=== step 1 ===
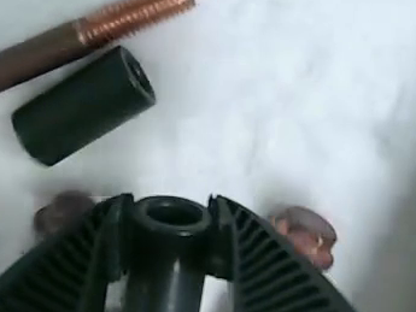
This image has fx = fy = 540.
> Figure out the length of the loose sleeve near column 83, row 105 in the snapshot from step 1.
Roughly 36 millimeters.
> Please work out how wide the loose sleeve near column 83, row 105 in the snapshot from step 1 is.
Just about 17 millimeters.
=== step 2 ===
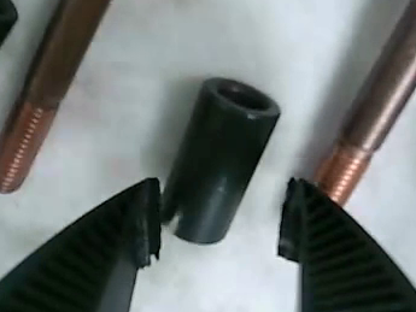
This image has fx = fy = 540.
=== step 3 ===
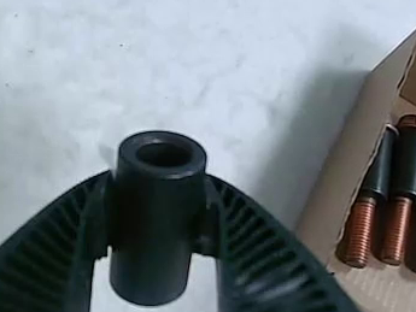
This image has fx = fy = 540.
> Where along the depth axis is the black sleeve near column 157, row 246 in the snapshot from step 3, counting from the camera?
About 126 millimeters.
